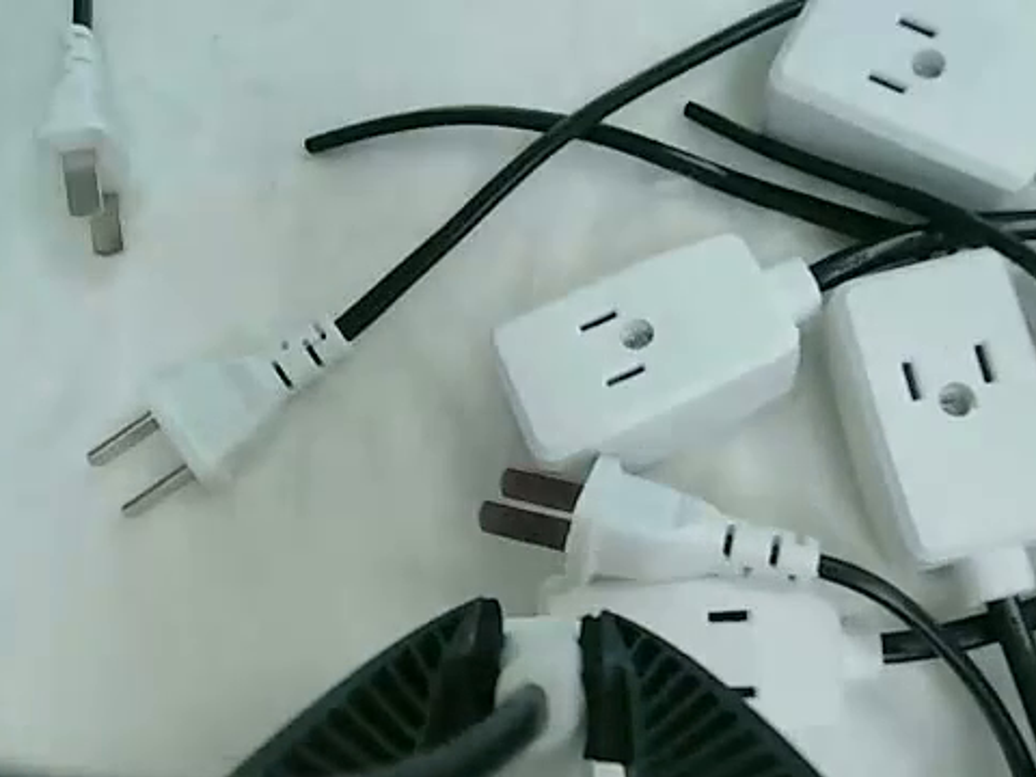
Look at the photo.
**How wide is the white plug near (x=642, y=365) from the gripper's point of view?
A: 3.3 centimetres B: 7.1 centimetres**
A

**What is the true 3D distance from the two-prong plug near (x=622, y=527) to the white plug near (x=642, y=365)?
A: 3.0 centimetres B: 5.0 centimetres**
A

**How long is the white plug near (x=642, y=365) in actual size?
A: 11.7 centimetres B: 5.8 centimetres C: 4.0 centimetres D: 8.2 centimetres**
B

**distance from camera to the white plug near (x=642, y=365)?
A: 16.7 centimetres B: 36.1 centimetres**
A

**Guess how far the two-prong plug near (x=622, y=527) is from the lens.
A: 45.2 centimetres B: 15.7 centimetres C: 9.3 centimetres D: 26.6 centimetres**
B

